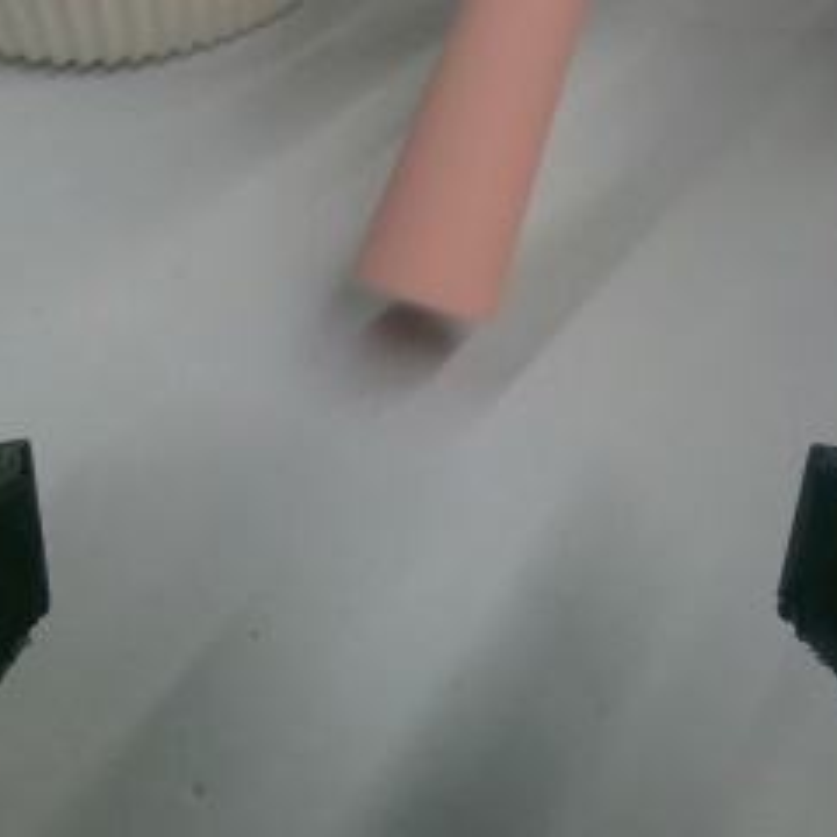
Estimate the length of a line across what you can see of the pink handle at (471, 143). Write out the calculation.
Actual size ≈ 2.5 cm
Edges: (411, 126), (539, 163)
Apparent size = √((539 - 411)² + (163 - 126)²) = 133 px
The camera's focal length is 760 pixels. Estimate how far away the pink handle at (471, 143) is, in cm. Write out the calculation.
Depth = focal length · actual size / apparent size = 760 · 2.5 / 133 = 14.3 cm
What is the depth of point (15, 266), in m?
0.173
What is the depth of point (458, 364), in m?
0.168
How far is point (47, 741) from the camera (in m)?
0.118
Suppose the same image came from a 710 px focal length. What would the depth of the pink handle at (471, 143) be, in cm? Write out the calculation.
Depth = focal length · actual size / apparent size = 710 · 2.5 / 133 = 13.3 cm
